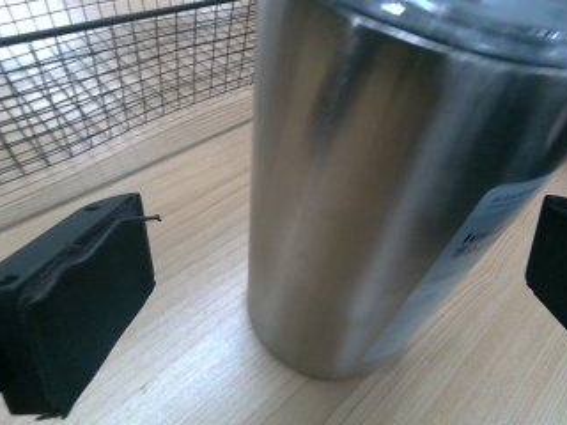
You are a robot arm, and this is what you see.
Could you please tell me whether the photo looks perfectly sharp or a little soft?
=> A little soft
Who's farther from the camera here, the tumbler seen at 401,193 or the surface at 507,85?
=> The tumbler seen at 401,193.
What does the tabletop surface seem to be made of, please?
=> Wood or wood-effect laminate
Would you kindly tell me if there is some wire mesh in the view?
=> Yes, there is
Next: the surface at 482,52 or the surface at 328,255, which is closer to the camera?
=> The surface at 482,52.
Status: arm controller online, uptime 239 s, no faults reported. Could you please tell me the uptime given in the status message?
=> 239 s
